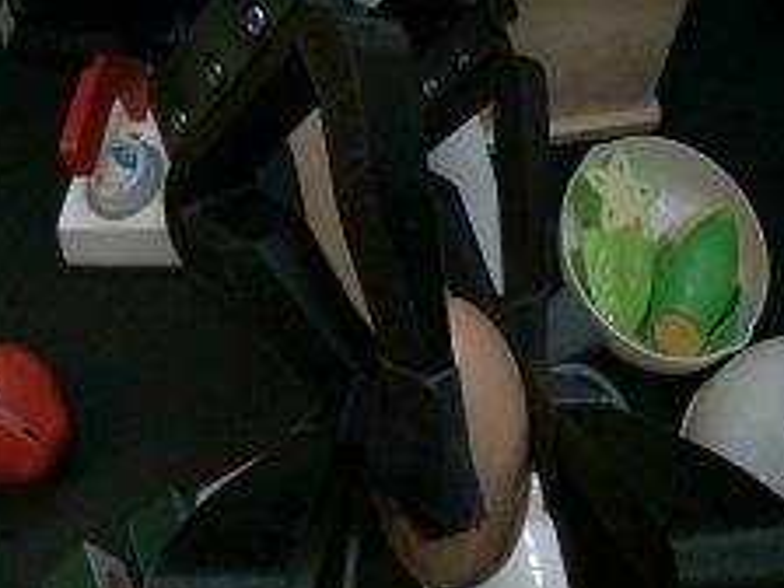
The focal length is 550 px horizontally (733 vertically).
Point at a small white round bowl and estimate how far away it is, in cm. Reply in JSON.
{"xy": [687, 180], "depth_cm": 32.8}
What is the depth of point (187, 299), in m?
0.331
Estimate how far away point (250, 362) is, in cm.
31.4
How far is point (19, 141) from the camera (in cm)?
38.6
